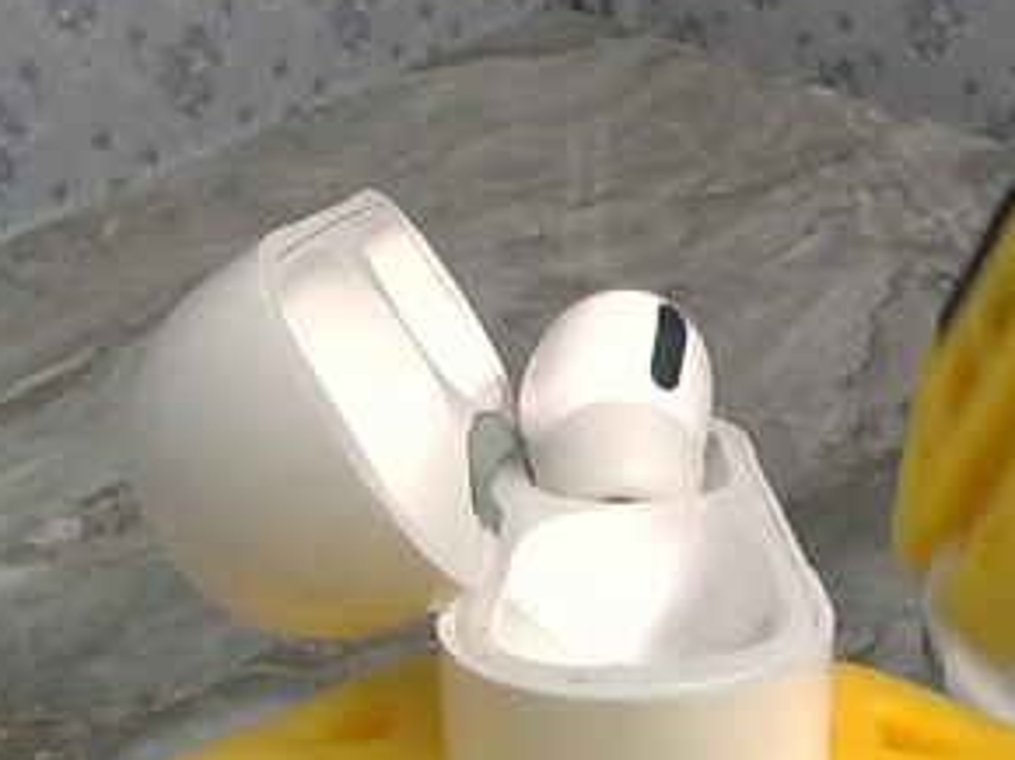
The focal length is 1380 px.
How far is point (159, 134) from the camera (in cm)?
71.7
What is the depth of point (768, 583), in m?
0.072
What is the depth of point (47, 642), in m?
0.423
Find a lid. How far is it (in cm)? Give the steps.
Pixel: (309, 394)
Edges: (221, 273), (431, 609)
Apparent size = sqrt((431 - 221)^2 + (609 - 273)^2) = 396 px
True size: about 2.0 cm
Distance from the camera = focal length * true size / apparent size = 1380 * 2.0 / 396 = 7.0 cm
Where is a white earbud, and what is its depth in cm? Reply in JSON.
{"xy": [614, 394], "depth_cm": 8.5}
